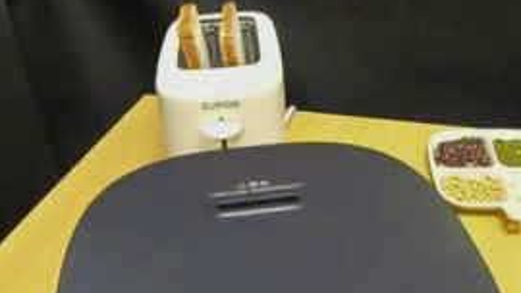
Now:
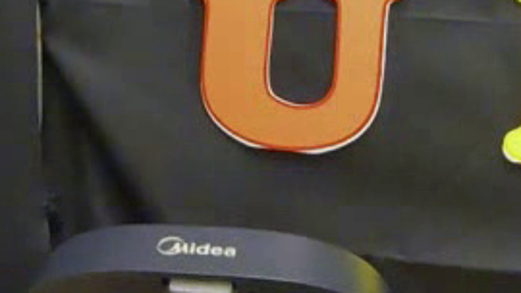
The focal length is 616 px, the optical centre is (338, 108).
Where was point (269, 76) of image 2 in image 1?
out of view
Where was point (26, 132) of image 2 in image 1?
out of view
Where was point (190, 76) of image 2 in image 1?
out of view
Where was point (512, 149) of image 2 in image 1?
out of view
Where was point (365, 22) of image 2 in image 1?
out of view
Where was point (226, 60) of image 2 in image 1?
out of view
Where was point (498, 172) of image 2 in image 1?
out of view
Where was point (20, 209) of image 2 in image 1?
out of view
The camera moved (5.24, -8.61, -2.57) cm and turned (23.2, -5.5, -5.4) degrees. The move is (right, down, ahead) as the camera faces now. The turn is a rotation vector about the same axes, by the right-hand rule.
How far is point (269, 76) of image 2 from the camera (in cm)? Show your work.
In image 1: out of view, so can't triangulate
Estimated depth ≈ 83.6 cm
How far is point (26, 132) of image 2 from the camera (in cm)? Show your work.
In image 1: out of view, so can't triangulate
Estimated depth ≈ 84.8 cm
